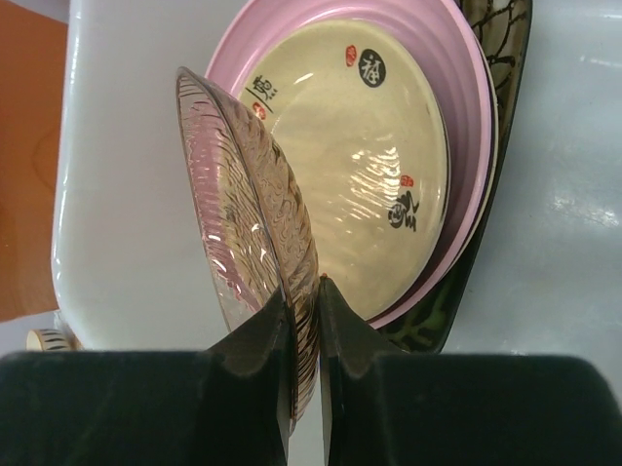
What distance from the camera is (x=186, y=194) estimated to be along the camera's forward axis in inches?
13.12

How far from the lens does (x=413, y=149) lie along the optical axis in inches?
6.48

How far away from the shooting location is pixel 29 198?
1.076ft

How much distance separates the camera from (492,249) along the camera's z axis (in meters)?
0.205

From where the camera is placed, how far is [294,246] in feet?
0.393

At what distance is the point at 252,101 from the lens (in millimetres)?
224

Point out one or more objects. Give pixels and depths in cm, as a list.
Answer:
- cream plate (360, 155): 18.6 cm
- pink plate (465, 145): 15.3 cm
- black square plate (504, 58): 17.4 cm

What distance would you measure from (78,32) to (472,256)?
274 millimetres

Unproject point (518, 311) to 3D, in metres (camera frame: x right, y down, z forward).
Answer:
(0.108, 0.041, 0.198)

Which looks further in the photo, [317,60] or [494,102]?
[317,60]

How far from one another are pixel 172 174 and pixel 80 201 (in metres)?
0.071

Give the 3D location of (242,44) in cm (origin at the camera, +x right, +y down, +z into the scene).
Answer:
(-4.2, -11.5, 23.4)

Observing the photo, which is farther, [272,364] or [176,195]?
[176,195]

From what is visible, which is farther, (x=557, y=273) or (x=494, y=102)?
(x=557, y=273)

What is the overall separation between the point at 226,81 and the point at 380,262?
0.509ft

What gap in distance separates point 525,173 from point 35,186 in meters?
0.371

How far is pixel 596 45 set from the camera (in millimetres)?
171

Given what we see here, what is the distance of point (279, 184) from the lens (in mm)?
123
